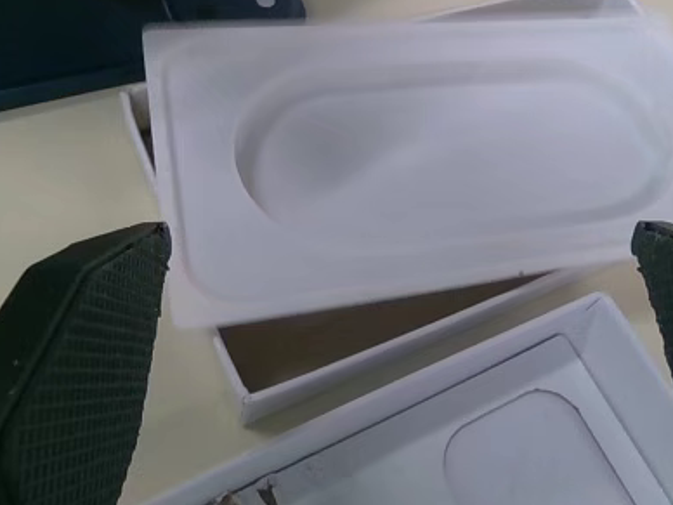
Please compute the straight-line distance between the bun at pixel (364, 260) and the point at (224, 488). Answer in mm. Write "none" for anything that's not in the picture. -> none
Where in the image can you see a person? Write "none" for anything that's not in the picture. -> none
